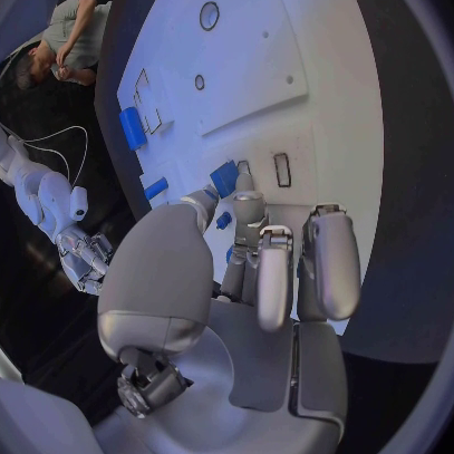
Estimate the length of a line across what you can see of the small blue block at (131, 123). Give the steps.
Physical size ~ 5.9 cm
Endpoints: (126, 108), (139, 146)
Size in pixels = sqrt((139 - 126)**2 + (146 - 108)**2) = 40 px
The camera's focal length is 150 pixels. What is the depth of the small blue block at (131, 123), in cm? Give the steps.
Depth = focal length * physical size / size in pixels = 150 * 5.9 / 40 = 22.1 cm
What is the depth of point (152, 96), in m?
0.161
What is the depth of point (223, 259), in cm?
25.5
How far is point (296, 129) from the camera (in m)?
0.096
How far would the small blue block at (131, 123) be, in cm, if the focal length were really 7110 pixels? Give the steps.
Depth = focal length * physical size / size in pixels = 7110 * 5.9 / 40 = 1048.7 cm
